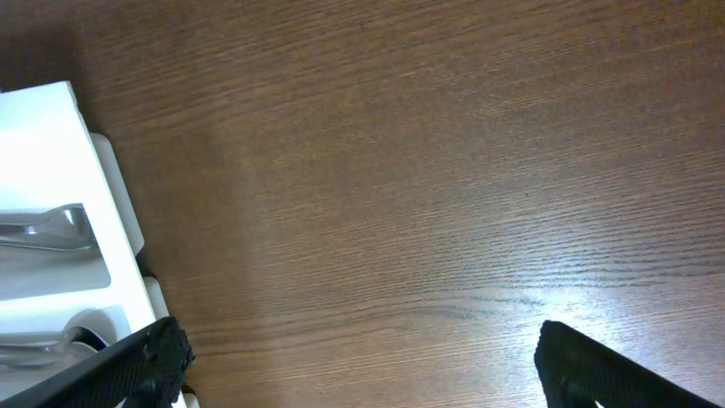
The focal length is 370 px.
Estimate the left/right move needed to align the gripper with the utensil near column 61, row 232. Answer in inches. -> left by 8.4
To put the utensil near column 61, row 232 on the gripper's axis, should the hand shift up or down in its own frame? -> down
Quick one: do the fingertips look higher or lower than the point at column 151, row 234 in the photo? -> lower
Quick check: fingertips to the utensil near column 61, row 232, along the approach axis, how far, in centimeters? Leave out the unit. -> 15.3
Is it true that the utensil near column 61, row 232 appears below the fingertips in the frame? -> no
